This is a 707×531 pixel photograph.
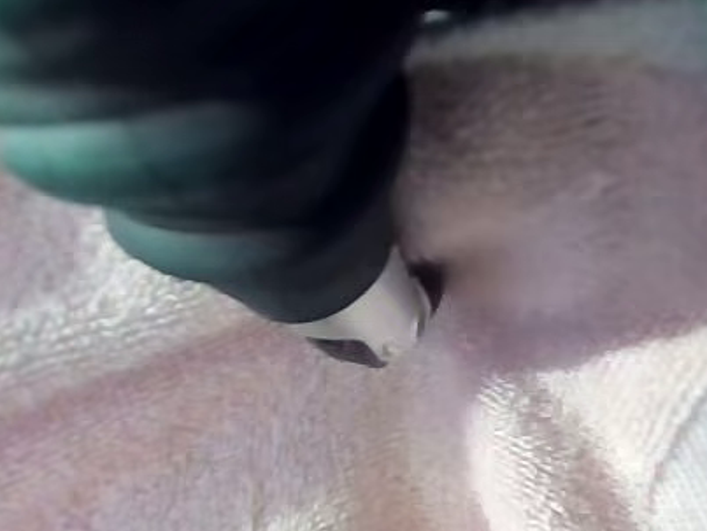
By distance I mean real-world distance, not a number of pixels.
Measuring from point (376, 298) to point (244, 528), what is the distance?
5.2 centimetres

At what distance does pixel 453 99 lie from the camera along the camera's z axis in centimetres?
10.0

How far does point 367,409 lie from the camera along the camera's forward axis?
104 mm

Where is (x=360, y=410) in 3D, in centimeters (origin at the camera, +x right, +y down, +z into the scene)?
(0.1, 2.9, 10.4)

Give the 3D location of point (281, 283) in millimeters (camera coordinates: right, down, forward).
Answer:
(-10, 2, 73)

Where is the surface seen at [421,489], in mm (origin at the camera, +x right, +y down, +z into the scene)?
(14, 45, 103)

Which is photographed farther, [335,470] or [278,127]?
[335,470]

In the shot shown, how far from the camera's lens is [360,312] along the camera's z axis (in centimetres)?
8.5

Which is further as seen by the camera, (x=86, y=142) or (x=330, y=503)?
(x=330, y=503)

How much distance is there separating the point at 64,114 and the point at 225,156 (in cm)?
1.4

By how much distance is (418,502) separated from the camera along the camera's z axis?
0.10 metres

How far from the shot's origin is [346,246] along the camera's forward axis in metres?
0.07

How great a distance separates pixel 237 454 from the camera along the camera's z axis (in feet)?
0.33

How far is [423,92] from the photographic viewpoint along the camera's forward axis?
9.9cm

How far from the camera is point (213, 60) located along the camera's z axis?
4.7 cm

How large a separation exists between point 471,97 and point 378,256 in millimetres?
40

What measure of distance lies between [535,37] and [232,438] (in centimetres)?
9.5

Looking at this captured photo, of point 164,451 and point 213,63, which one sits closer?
point 213,63

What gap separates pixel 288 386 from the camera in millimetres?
103

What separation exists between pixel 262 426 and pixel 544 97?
8.4cm
